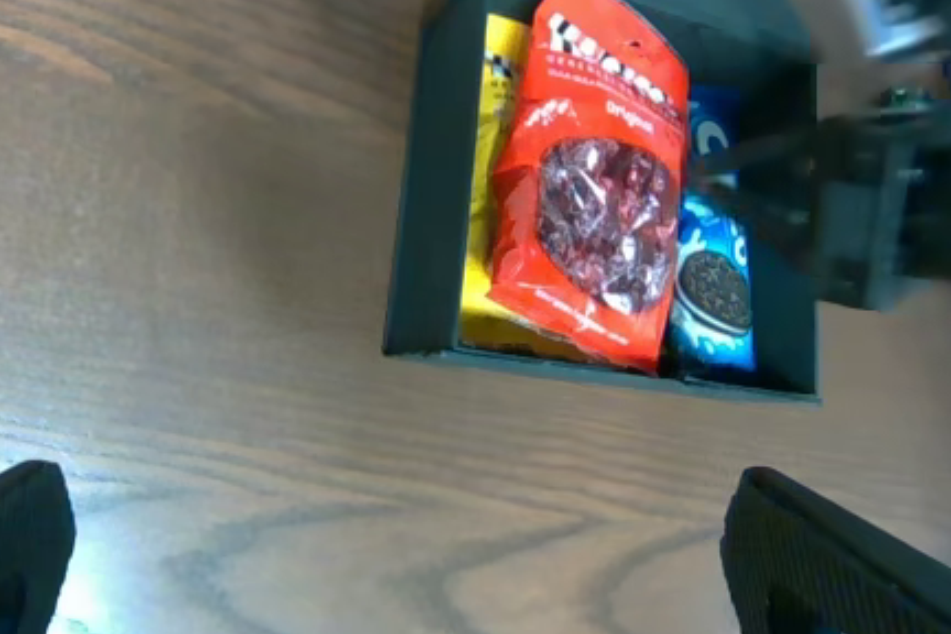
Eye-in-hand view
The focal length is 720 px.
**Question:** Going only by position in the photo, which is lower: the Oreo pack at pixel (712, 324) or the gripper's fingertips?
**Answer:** In the photo, the gripper's fingertips appear lower than the Oreo pack at pixel (712, 324).

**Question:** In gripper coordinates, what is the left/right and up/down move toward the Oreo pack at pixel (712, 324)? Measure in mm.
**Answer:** Go 162 mm to the right and 122 mm down.

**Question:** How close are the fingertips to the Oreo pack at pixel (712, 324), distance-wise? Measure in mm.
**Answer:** Around 313 mm, I'd say.

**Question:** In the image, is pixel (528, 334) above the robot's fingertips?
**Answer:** Yes.

